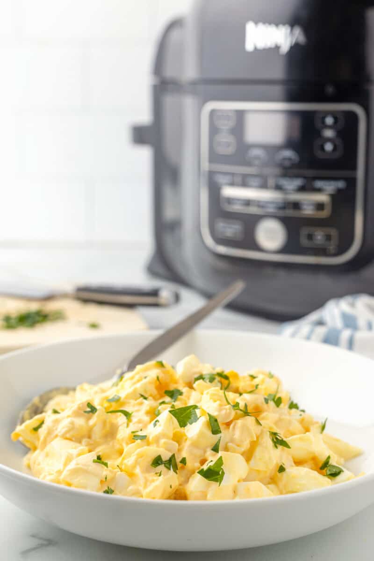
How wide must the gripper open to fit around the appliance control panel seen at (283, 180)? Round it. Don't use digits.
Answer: fifteen centimetres
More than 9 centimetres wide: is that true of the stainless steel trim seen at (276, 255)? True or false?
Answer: true
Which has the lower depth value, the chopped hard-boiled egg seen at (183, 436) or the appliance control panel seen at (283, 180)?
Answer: the chopped hard-boiled egg
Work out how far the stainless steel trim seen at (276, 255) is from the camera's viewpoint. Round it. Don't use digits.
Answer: one hundred five centimetres
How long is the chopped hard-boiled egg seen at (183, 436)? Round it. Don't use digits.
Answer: twenty centimetres
